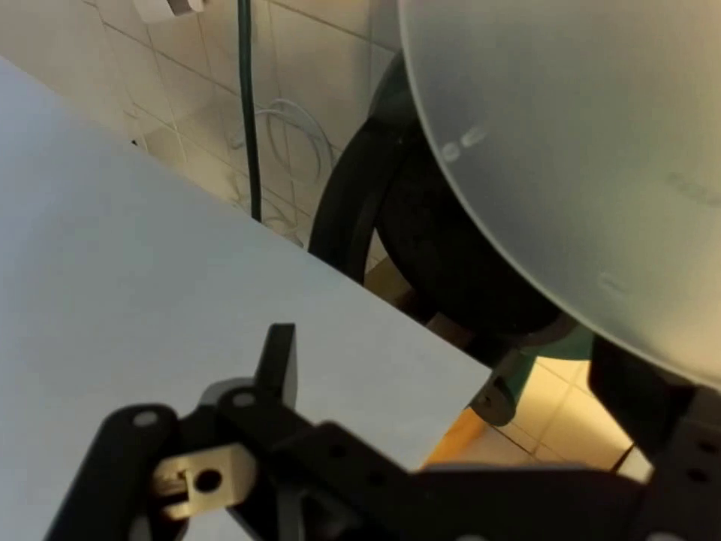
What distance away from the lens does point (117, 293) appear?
0.248 m

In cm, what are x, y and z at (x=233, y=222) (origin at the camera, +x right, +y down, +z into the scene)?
(-6.1, -2.3, 26.3)

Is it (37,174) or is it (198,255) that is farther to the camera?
(37,174)

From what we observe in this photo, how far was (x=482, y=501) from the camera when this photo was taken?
80 mm

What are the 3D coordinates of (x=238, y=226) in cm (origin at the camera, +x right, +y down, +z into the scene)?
(-5.8, -2.1, 26.0)

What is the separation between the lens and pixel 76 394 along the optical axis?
0.216 meters

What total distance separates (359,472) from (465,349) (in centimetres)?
25.4

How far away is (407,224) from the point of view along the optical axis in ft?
1.024

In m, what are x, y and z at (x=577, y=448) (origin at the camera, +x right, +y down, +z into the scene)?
(0.199, 0.164, 0.513)

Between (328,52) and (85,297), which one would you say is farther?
(328,52)

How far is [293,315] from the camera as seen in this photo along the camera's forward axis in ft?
0.720

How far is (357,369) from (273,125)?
40.3 centimetres

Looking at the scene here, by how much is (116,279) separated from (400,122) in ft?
0.487

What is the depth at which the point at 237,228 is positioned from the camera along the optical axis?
260 mm

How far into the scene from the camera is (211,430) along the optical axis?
0.363ft

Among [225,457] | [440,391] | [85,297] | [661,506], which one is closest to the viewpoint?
[661,506]

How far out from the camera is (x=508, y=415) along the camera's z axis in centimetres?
34.8

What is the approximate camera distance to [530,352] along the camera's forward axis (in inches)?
12.72

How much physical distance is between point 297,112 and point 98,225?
270mm

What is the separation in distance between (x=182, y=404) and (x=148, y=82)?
23.28 inches

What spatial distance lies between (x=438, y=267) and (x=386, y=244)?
3.7 centimetres

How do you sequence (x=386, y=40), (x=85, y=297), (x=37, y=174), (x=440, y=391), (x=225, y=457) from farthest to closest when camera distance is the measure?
(x=386, y=40) → (x=37, y=174) → (x=85, y=297) → (x=440, y=391) → (x=225, y=457)
